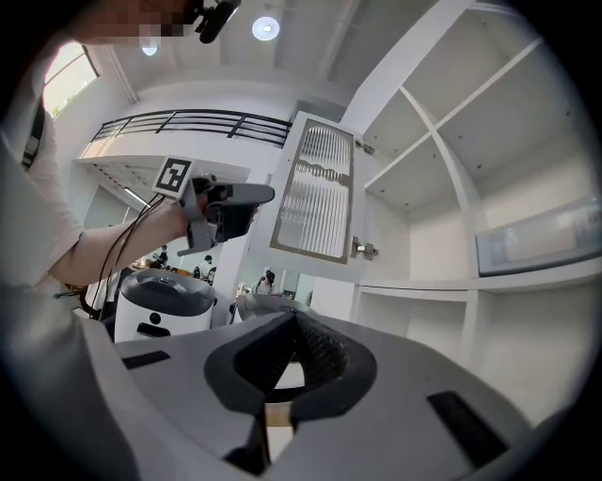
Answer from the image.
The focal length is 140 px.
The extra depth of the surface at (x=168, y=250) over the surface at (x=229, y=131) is 194.6 cm.
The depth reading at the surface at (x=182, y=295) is 53.0 cm.
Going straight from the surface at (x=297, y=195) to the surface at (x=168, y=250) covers 544.5 cm.
